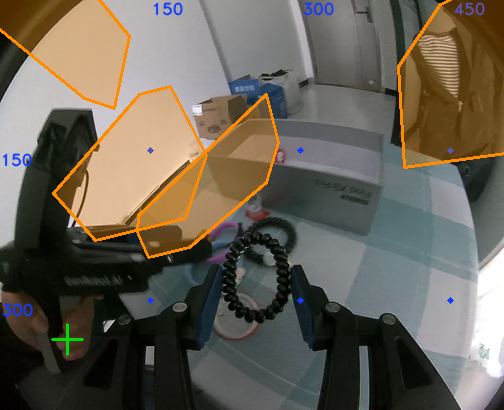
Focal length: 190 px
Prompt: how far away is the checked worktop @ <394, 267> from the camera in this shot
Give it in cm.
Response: 14

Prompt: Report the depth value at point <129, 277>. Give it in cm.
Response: 8

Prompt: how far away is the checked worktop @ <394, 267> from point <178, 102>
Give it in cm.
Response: 116

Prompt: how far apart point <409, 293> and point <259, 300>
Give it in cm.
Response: 13

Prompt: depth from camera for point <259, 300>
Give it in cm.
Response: 15

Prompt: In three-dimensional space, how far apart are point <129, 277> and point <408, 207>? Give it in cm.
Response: 25

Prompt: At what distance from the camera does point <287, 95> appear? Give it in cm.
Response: 121

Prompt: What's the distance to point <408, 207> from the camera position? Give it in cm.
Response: 17

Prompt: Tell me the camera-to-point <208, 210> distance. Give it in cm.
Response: 24

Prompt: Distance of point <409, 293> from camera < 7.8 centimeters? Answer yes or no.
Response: No.

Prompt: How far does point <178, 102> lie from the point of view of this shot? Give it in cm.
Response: 88

